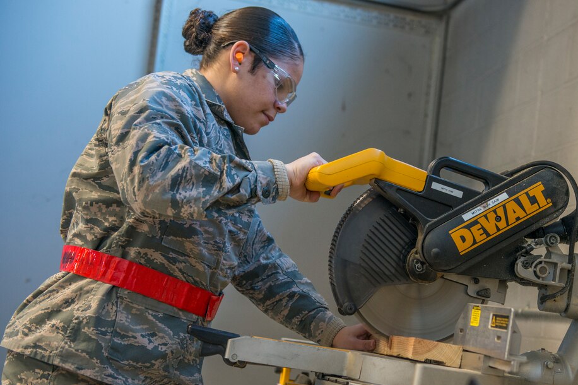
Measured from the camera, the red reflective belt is 1.81 metres away.
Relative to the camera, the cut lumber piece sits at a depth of 1.69 metres.
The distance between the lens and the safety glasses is 1.97 metres.
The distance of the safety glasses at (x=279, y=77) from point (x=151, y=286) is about 0.48 metres.
